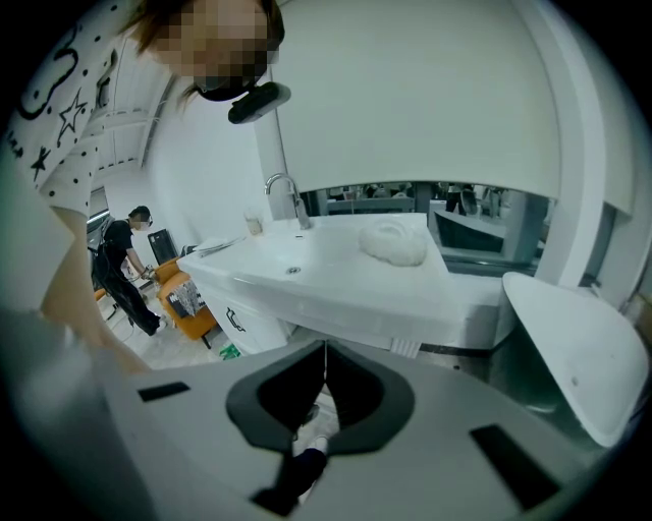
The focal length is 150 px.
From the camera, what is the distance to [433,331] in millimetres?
147

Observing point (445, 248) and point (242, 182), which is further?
point (445, 248)

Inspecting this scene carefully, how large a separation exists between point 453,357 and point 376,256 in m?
0.836

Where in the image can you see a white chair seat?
[569,345]

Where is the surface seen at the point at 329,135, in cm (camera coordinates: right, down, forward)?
(1.2, -61.1, 64.0)

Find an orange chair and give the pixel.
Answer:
[189, 329]

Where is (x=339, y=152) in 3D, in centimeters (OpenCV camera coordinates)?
(6.2, -52.6, 66.4)

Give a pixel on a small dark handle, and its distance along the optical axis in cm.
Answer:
(230, 317), 54.9 cm

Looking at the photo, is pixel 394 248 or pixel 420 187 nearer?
pixel 394 248

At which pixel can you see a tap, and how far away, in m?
[302, 216], 0.619 m

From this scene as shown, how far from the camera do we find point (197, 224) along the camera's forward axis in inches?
50.71

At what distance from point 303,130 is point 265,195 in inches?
16.21

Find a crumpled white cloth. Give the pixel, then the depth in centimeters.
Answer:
[395, 243], 29.6 centimeters

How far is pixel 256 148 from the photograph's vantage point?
648 mm

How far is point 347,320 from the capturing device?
198 mm

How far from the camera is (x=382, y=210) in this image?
121.8 centimetres

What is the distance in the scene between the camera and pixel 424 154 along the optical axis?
512 mm

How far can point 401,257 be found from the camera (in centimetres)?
28.5

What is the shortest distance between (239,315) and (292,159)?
0.844 metres

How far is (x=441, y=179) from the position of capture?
531 mm

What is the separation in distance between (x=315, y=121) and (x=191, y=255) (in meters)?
0.904

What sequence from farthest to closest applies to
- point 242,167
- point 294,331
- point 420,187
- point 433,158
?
point 242,167, point 420,187, point 433,158, point 294,331

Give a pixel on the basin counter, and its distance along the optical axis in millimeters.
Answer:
(347, 276), 312 millimeters
